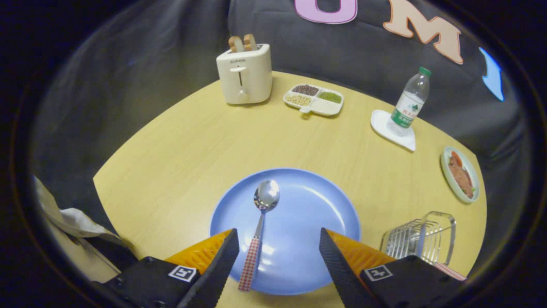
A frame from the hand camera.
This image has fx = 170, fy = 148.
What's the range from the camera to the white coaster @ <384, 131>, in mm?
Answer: 357 mm
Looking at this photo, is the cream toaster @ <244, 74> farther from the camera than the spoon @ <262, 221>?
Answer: yep
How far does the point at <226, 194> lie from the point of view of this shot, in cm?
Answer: 23.5 cm
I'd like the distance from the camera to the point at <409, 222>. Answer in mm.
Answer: 158 mm
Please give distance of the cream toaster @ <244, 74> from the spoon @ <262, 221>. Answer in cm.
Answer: 36.4 cm
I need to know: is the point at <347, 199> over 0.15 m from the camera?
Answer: yep
